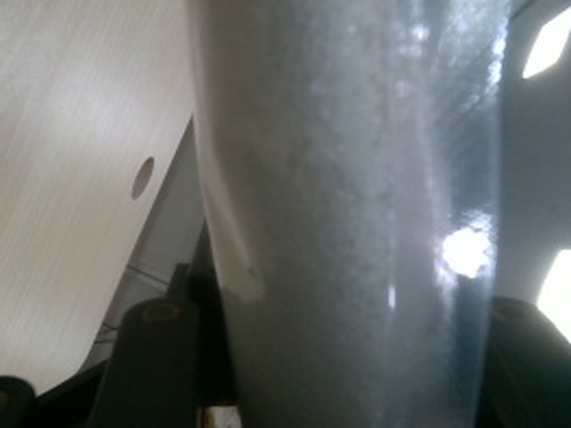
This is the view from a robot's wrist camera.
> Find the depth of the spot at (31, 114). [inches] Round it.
10 in
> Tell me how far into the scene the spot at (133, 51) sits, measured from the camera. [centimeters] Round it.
35 cm
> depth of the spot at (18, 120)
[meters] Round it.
0.25 m
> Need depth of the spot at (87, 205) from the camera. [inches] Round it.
16 in
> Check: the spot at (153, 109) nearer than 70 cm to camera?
yes
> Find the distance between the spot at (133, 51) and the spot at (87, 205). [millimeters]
138 mm
